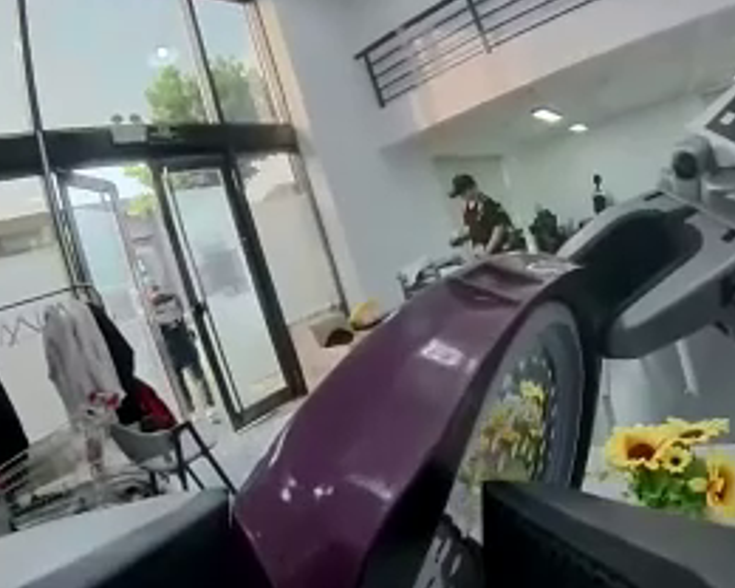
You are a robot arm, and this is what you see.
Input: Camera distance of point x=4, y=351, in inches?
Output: 87.2 inches.
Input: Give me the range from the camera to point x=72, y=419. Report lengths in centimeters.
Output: 239.9 centimeters.
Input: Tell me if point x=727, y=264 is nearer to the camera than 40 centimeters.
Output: Yes.
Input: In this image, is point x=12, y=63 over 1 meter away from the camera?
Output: Yes.
